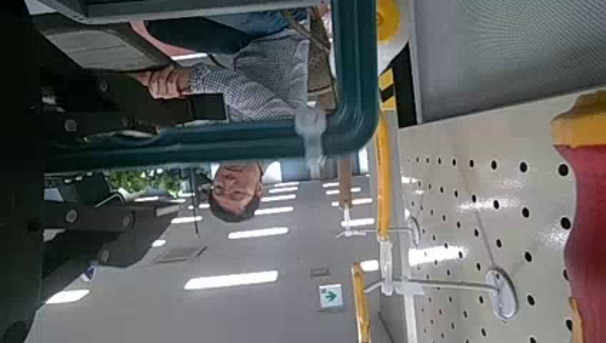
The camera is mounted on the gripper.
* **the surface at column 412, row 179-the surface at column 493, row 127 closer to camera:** surface at column 493, row 127
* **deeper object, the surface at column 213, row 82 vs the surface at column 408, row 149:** surface at column 213, row 82
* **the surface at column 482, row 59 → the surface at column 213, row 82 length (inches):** 31.4
